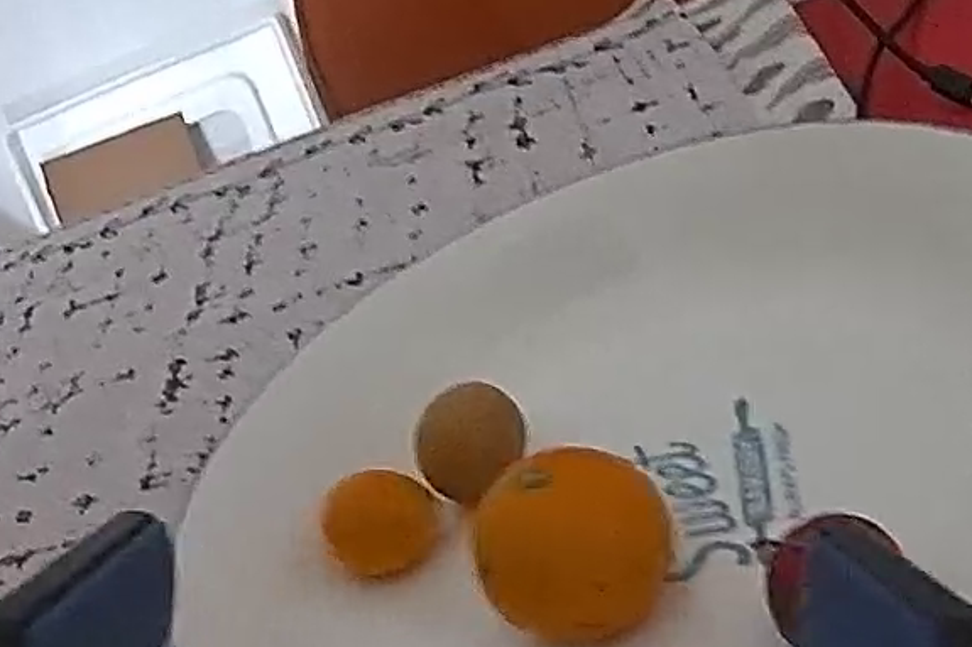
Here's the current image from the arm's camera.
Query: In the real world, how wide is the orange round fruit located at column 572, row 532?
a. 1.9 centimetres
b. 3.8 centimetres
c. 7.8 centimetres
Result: b
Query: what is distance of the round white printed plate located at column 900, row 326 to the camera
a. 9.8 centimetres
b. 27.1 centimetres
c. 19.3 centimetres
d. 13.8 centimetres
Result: b
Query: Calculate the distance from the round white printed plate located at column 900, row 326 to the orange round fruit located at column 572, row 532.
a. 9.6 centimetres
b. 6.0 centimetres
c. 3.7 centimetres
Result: a
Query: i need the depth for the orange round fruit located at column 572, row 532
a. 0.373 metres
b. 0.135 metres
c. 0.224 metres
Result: c
